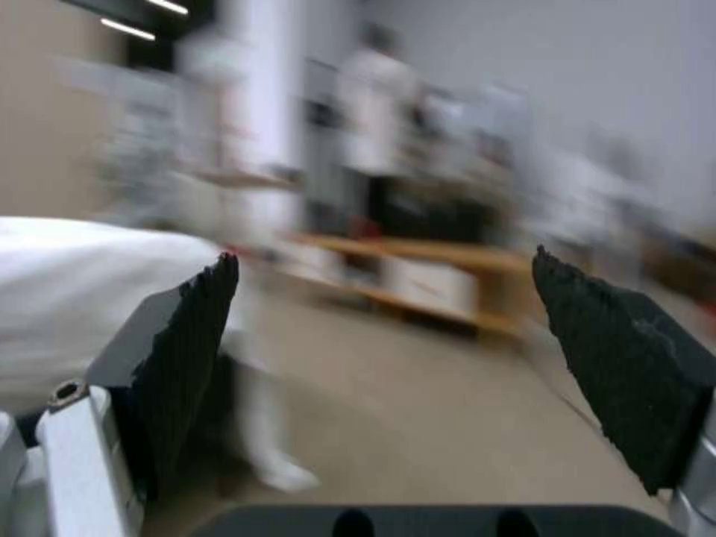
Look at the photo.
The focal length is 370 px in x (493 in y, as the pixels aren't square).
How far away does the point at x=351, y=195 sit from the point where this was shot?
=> 2.72 m.
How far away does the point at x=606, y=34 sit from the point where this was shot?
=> 3.27 m.
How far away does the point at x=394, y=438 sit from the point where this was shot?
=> 1.18 m.
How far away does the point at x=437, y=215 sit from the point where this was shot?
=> 2.18 m.
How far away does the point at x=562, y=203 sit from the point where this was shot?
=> 2.92 m.
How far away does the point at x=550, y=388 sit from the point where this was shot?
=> 1.44 m.
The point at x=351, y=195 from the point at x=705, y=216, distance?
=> Best guess: 3.00 m.
